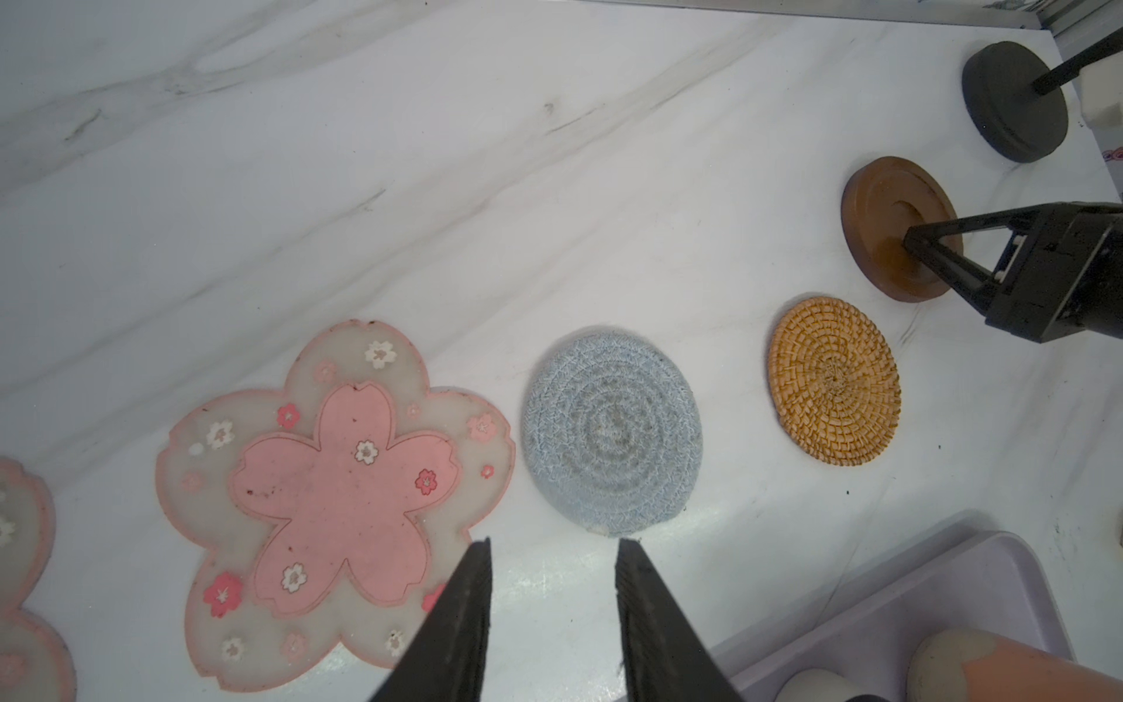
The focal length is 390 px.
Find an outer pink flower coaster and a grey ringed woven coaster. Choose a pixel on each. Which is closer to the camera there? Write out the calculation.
Outer pink flower coaster: at (329, 484), depth ≈ 18.6 cm
Grey ringed woven coaster: at (610, 415), depth ≈ 22.2 cm
Comparison: 18.6 < 22.2
Answer: outer pink flower coaster
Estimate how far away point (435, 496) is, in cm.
19.6
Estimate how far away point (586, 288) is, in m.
0.238
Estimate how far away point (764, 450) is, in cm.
24.8
